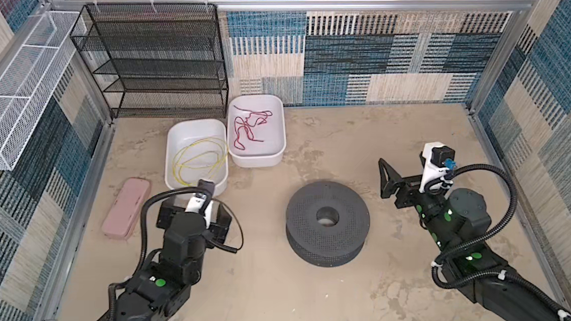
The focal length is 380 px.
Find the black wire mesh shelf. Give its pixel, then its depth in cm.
(148, 60), 112.2 cm
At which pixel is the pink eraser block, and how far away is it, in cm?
(131, 197), 99.7 cm
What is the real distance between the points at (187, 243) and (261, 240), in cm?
36.5
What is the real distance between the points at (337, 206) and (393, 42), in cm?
51.7
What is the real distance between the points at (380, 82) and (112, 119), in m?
0.874
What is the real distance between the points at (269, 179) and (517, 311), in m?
0.645
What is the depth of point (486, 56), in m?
1.152
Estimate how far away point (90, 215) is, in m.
0.999
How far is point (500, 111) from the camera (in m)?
1.163
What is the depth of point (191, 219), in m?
0.630
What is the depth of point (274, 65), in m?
1.159
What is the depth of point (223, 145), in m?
1.061
